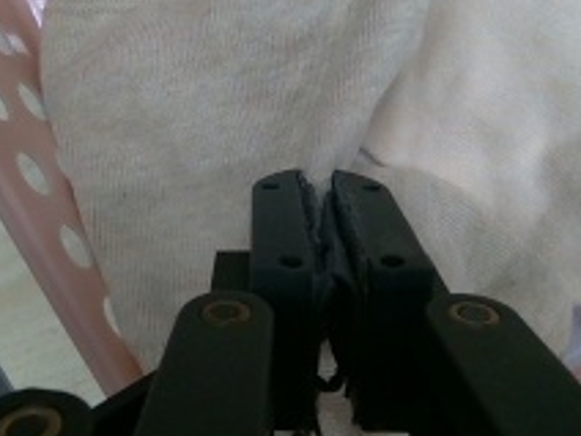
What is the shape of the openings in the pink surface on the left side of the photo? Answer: Rounded ovals
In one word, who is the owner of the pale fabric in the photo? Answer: Unknown; the photo cannot show this.
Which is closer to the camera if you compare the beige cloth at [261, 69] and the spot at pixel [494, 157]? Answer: the beige cloth at [261, 69]
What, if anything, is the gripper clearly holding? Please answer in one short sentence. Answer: The gripper is not clearly holding anything, although its jaws are over pale fabric.
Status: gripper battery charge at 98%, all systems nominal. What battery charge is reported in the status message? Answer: 98%
